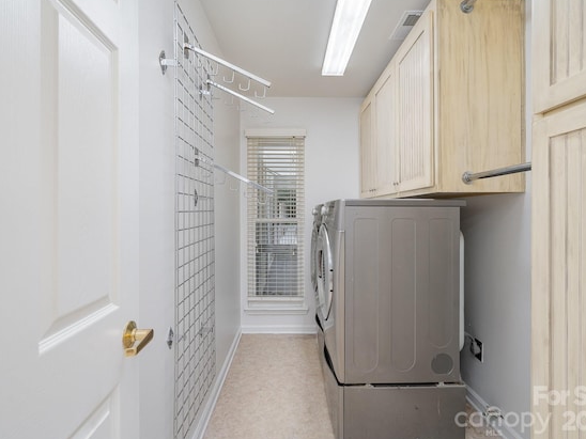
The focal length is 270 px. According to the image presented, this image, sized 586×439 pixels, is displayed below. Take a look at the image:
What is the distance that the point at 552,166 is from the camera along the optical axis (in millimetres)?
614

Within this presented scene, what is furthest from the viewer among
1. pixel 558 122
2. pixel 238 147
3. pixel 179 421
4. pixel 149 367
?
pixel 238 147

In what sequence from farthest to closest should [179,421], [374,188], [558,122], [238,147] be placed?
[238,147], [374,188], [179,421], [558,122]

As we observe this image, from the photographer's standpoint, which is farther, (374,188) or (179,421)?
(374,188)

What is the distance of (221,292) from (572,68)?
7.64ft

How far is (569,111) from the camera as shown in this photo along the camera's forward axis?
581 mm

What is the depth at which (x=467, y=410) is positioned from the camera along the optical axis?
1863 millimetres

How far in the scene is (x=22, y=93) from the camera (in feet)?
1.45

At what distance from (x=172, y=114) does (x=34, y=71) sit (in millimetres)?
891

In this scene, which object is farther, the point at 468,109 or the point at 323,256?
the point at 323,256

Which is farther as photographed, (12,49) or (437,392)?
(437,392)

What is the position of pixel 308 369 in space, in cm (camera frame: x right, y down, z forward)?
(14, 132, 241)

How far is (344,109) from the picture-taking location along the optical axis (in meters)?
3.20

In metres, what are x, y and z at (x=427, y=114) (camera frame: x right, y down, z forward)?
(0.77, -0.60, 1.55)

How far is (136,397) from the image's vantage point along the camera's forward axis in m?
0.79

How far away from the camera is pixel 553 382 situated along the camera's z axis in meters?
0.60

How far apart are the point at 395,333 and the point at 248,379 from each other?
135 centimetres

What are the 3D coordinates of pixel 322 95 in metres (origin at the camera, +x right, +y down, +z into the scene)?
(0.34, -1.41, 3.13)

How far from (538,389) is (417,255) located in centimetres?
98

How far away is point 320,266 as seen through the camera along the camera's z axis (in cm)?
216

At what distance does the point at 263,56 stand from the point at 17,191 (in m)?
2.37

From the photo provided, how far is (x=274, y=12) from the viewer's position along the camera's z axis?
6.01ft

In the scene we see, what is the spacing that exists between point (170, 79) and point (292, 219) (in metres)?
2.11
